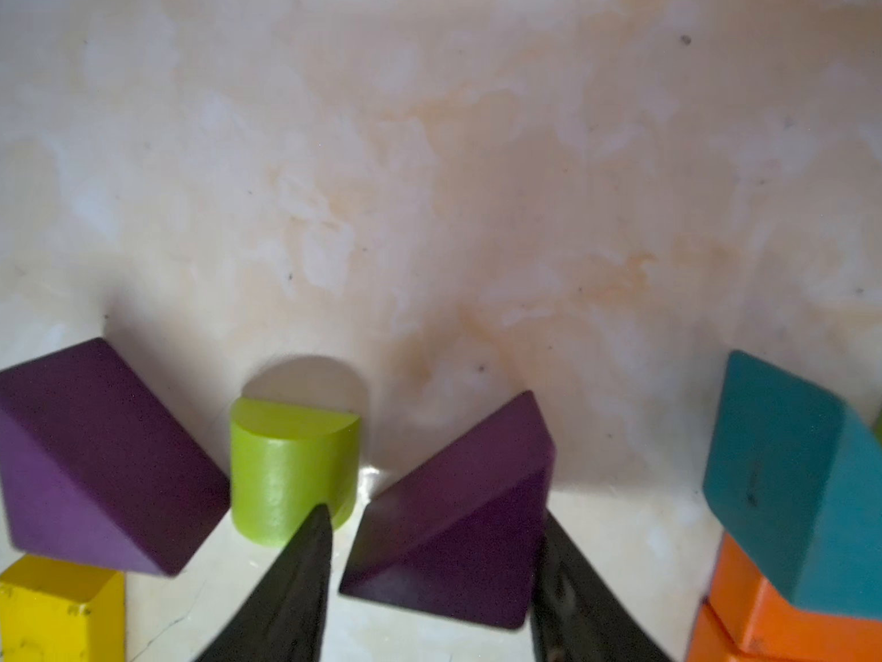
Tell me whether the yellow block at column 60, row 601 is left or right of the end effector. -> Left
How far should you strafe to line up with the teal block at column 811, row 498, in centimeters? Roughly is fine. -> 8cm right
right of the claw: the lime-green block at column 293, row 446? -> No
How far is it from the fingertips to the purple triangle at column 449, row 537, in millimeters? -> 19mm
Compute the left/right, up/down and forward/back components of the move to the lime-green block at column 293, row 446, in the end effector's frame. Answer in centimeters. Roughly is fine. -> 3cm left, 2cm up and 1cm forward
